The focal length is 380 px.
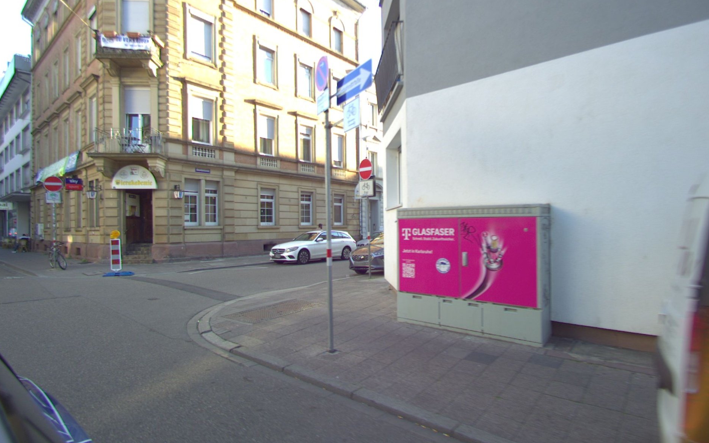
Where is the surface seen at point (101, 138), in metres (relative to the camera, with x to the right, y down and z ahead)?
(-10.82, -3.46, 16.04)

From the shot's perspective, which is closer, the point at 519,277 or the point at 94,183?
the point at 519,277

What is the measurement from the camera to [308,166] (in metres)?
22.7

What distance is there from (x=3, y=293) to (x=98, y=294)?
82.9 inches

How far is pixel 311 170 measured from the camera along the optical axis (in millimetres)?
22938

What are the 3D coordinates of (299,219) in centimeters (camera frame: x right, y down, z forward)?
(-324, -13, 2217)

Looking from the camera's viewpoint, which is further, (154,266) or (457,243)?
(154,266)

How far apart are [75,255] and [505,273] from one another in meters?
21.9

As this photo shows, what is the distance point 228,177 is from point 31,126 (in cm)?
1931

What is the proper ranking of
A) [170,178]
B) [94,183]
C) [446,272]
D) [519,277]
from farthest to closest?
[94,183] > [170,178] > [446,272] > [519,277]

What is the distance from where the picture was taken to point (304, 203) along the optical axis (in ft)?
74.9

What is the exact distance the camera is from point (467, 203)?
531 cm

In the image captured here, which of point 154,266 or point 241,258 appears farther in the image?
point 241,258

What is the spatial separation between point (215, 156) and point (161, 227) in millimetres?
4111

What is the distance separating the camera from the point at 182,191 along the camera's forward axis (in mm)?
16922

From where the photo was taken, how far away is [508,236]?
458 cm

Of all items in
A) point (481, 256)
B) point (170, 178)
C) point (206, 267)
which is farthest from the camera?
point (170, 178)

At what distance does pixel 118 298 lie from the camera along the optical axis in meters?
8.35

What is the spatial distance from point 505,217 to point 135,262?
15.9m

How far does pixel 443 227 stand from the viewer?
5.11 m

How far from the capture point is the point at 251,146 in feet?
64.7

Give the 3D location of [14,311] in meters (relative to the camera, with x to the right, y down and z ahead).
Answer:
(-6.18, 1.59, 6.79)

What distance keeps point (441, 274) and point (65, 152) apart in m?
24.2
